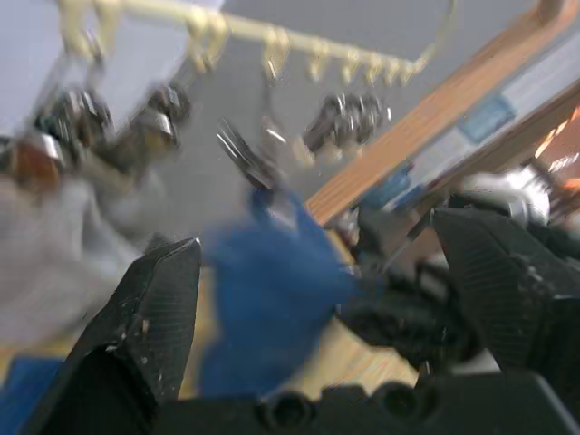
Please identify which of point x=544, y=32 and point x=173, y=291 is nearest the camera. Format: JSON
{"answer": "point x=173, y=291"}
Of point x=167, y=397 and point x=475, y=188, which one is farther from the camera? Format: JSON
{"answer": "point x=475, y=188"}
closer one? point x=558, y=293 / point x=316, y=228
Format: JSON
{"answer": "point x=558, y=293"}
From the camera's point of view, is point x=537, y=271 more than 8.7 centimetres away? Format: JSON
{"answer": false}
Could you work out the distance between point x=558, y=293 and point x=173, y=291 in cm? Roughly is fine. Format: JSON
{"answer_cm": 8}
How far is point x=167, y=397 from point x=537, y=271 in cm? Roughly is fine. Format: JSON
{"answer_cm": 8}
